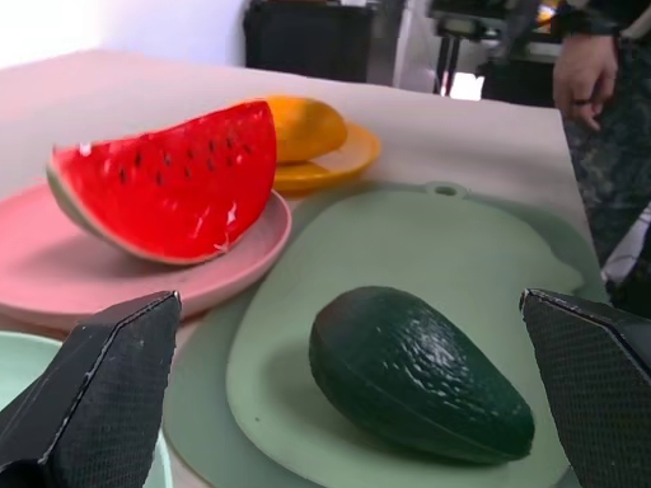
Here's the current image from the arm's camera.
Prompt: Which is nearer in depth, the spot at (497,202) or the spot at (204,366)? Use a full sentence.
Response: From the camera's viewpoint, the closer of the spot at (497,202) and the spot at (204,366) is the spot at (204,366).

Prompt: What's the camera's distance to the spot at (85,182)? A rough figure will do. Use a full sentence.
Response: The distance from the camera to the spot at (85,182) comes out to 248 mm.

Prompt: If I'm looking through this camera, how far away is the spot at (596,381)? A rough figure will do. Use a full sentence.
Response: Measured from the camera, the spot at (596,381) is 76 mm away.

Prompt: Quick sanity check: the spot at (500,456) more than 80 mm out from the camera?
Response: Yes.

Prompt: What is the distance between the camera and the spot at (286,444)? A rough figure will do. Use a full sentence.
Response: The distance from the camera to the spot at (286,444) comes out to 191 mm.

